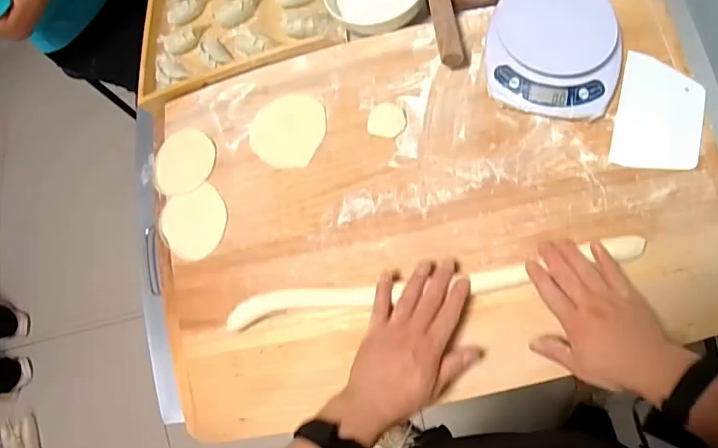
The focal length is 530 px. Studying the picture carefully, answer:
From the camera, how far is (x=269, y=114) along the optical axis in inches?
24.96

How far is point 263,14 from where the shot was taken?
0.71 metres

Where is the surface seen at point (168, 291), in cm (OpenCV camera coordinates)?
(-24.2, 7.7, 62.5)

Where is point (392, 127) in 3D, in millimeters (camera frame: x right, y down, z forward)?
(36, -110, 593)

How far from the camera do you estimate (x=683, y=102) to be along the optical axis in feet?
1.70

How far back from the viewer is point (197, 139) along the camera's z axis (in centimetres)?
65.5

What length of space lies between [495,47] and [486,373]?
0.36 meters

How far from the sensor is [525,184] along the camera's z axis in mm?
548

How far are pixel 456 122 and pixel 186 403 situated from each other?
0.46 metres

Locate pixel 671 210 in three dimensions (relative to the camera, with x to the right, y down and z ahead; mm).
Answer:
(340, -21, 506)

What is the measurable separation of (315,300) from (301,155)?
0.17 meters

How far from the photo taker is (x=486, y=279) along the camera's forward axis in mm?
526

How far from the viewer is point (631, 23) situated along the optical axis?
55.6 cm

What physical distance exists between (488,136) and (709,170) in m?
0.26

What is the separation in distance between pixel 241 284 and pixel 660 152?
0.50 metres

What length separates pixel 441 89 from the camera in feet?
1.95

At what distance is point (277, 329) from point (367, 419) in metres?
0.18

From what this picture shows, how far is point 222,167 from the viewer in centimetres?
64.1
